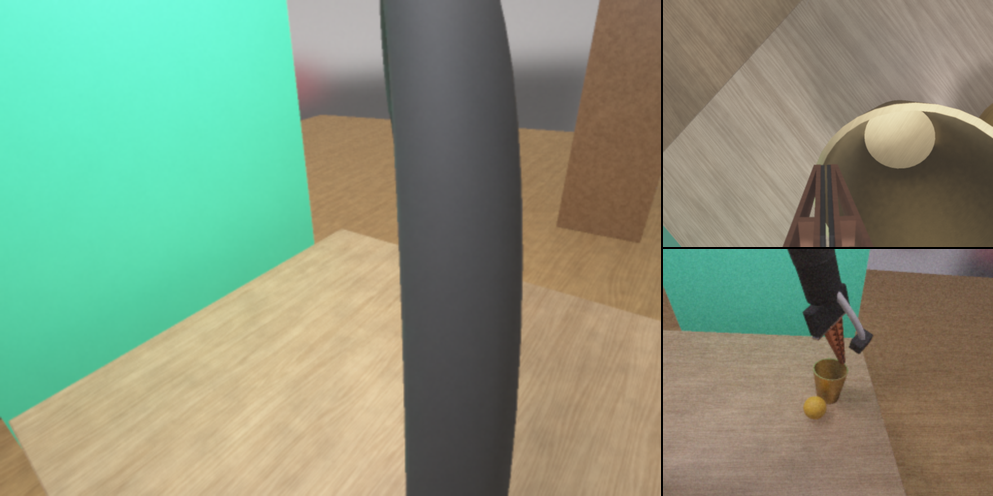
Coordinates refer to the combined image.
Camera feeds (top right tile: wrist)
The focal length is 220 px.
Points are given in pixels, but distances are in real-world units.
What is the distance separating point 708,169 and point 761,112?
0.102 m

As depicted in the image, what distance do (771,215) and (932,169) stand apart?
0.176 metres

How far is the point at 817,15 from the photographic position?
6.99 inches

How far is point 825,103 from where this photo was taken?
0.638ft

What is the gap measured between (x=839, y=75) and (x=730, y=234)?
0.235m

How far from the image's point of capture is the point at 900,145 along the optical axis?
0.599ft

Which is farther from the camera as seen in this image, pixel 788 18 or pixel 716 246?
pixel 716 246

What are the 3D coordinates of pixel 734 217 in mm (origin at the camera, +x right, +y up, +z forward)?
(-111, -112, 258)

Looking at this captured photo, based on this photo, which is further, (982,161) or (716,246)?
(716,246)

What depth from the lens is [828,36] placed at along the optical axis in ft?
0.588

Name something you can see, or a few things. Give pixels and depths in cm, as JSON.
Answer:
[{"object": "cup", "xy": [917, 175], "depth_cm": 17.1}]

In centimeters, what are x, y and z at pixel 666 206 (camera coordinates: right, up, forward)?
(-21.1, -10.9, 28.4)

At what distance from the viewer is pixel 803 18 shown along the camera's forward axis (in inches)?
7.11

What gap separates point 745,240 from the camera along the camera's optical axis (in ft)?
0.863

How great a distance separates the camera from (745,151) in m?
0.230

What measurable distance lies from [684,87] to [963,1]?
125.6cm

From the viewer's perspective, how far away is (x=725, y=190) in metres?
0.251

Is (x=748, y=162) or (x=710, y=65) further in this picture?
(x=710, y=65)
